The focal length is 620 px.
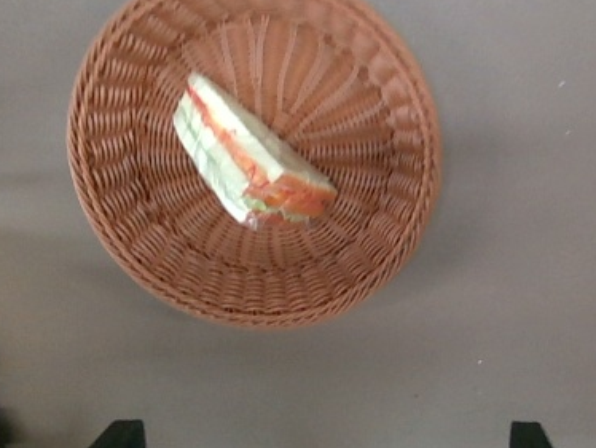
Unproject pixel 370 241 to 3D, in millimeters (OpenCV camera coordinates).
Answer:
(64, 15, 534)

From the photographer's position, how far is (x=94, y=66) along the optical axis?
0.488m

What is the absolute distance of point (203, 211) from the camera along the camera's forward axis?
1.834 ft

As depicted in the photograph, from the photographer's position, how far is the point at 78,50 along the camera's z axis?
0.541 m

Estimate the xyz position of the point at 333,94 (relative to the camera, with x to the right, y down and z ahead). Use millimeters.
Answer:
(31, -107, 515)

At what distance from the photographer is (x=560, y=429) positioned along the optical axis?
60.9cm

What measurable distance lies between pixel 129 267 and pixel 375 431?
298mm

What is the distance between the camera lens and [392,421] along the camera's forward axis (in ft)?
2.052

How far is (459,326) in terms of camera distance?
584mm

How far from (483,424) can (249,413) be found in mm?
241

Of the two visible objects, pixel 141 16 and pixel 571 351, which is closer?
pixel 141 16

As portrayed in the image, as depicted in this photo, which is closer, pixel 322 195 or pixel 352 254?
pixel 322 195

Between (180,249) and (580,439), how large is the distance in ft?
1.471

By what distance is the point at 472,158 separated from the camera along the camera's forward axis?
20.94 inches

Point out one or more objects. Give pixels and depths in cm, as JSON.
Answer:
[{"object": "basket", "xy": [327, 82], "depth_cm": 51.3}]

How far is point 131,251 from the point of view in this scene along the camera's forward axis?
0.537m

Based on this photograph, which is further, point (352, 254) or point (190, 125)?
point (352, 254)

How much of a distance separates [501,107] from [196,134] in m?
0.254
